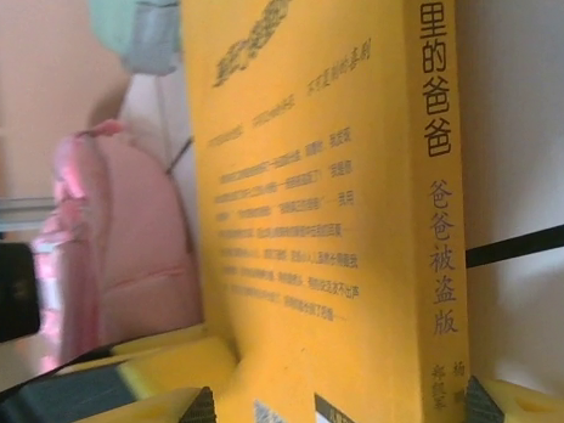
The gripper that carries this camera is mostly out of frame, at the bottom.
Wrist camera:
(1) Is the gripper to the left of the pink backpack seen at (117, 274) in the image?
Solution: No.
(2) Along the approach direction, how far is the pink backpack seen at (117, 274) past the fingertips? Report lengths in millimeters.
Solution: About 155 mm along the axis.
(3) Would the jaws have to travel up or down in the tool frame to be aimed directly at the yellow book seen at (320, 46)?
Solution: For pointing at the yellow book seen at (320, 46), the required vertical shift in the gripper frame is up.
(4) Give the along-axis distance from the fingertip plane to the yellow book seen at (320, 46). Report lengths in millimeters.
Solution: The yellow book seen at (320, 46) is 58 mm ahead.
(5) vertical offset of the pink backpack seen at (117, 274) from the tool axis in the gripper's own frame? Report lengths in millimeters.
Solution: For the arm to point straight at the pink backpack seen at (117, 274), its up/down shift in the tool frame is 64 mm down.
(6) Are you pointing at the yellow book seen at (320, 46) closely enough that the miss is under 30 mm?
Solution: No.
